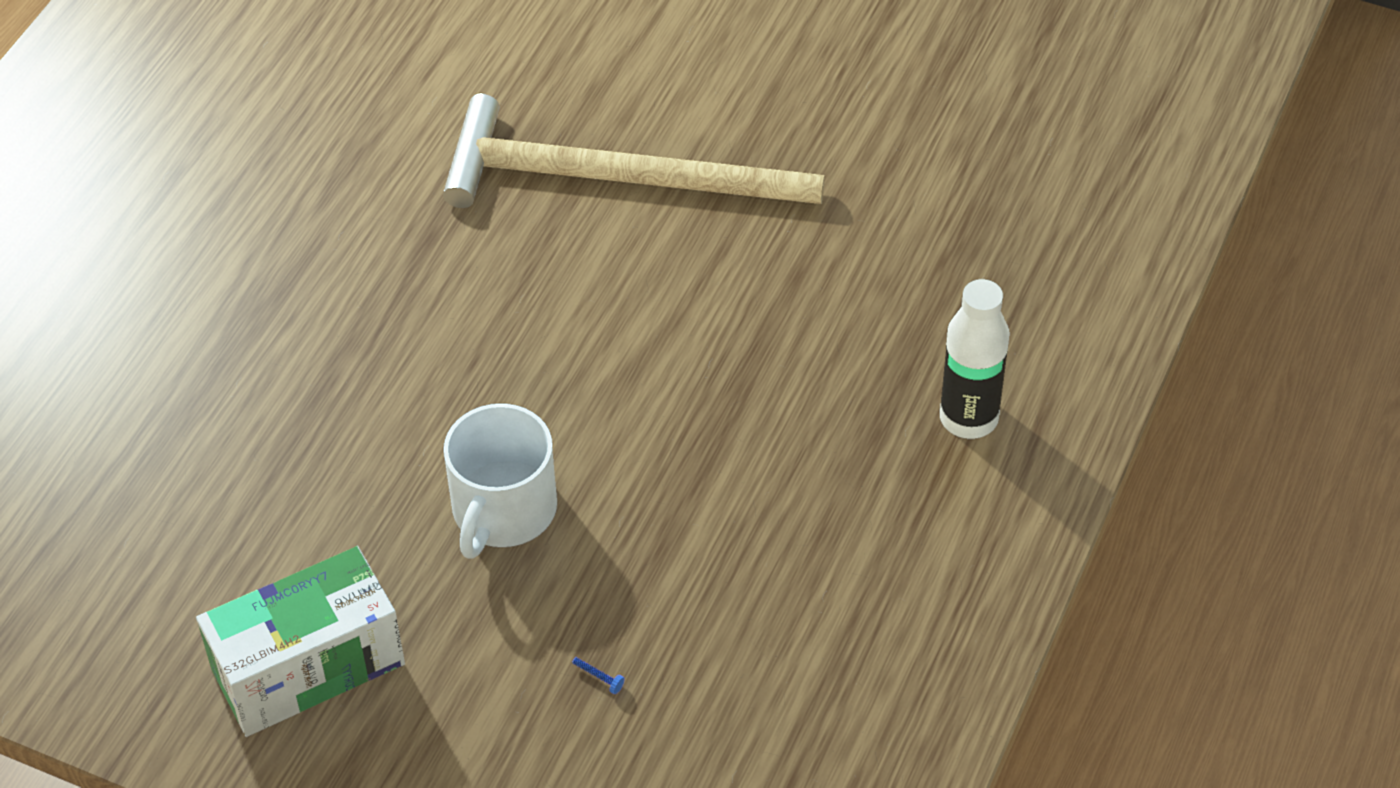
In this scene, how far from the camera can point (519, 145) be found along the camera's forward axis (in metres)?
2.32

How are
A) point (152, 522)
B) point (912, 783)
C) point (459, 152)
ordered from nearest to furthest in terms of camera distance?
point (912, 783)
point (152, 522)
point (459, 152)

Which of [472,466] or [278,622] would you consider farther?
[472,466]

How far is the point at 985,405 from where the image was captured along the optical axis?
2.12 meters

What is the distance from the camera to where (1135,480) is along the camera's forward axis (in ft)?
9.99

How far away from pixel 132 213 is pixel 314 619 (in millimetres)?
511

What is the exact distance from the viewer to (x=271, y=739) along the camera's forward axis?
78.43 inches

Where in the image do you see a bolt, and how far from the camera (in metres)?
[601, 675], 2.012 metres

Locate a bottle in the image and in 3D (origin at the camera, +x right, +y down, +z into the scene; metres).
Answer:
(975, 362), at (0.212, -0.024, 2.078)

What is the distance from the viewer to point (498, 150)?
2.32m

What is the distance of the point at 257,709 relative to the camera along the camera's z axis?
197.4cm

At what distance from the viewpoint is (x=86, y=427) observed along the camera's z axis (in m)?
2.17

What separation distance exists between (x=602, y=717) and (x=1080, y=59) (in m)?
0.79

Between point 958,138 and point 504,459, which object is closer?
point 504,459

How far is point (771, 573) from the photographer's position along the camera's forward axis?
2.08 m

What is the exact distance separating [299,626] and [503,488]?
0.617 ft

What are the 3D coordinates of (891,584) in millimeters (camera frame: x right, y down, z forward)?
(147, 146, 2070)

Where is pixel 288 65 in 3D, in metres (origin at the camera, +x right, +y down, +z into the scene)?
(-0.368, -0.294, 2.417)

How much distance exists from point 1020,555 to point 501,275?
50.4cm
